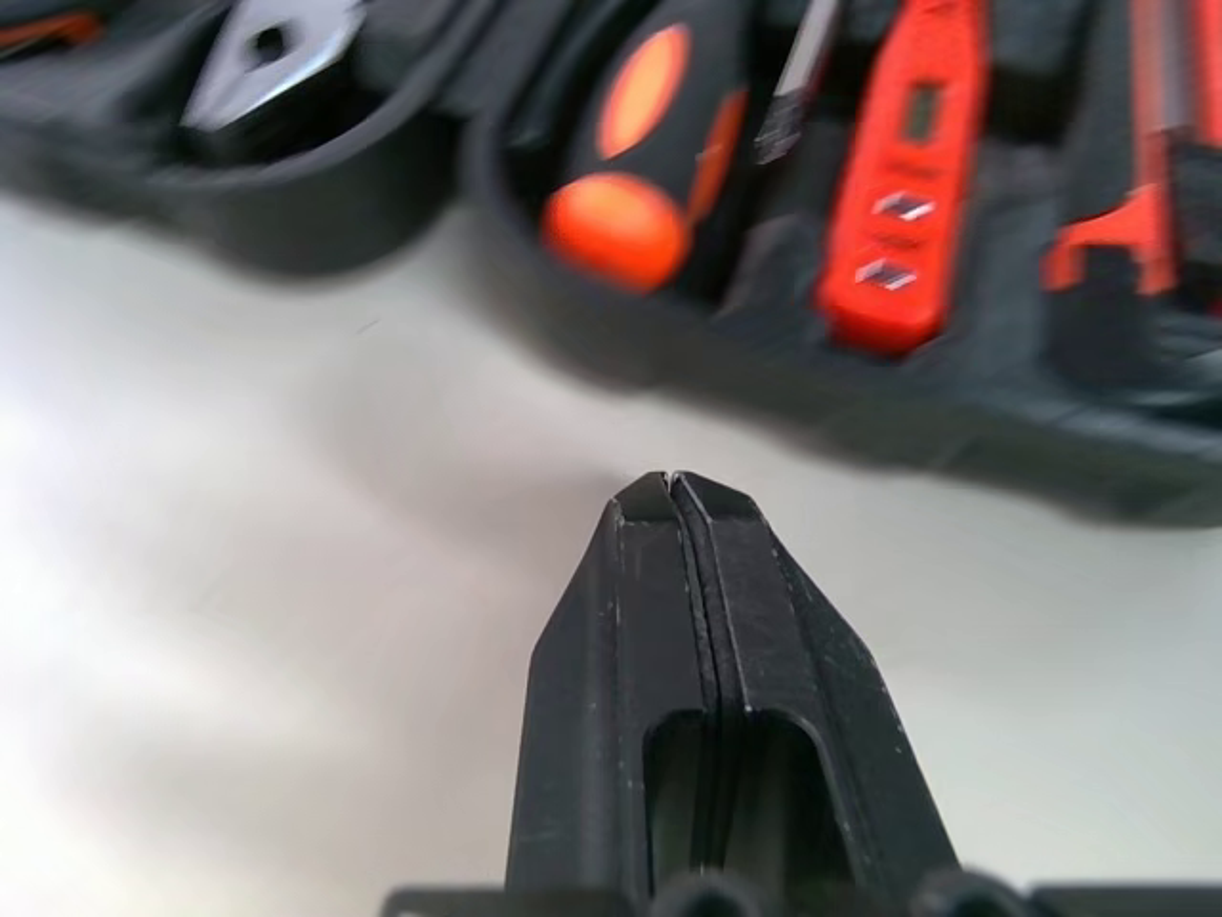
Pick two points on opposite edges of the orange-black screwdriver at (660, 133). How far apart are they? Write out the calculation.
True size ≈ 2.4 cm
Edges: (591, 105), (731, 163)
Apparent size = √((731 - 591)² + (163 - 105)²) = 152 px
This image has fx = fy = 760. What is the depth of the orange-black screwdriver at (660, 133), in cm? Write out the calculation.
Distance = focal length × true size / apparent size = 760 × 2.4 / 152 = 12.0 cm
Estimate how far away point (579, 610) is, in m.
0.07
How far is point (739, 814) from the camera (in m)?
0.06
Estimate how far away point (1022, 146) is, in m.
0.13
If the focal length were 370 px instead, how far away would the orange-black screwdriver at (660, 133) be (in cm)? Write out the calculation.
Distance = focal length × true size / apparent size = 370 × 2.4 / 152 = 5.8 cm
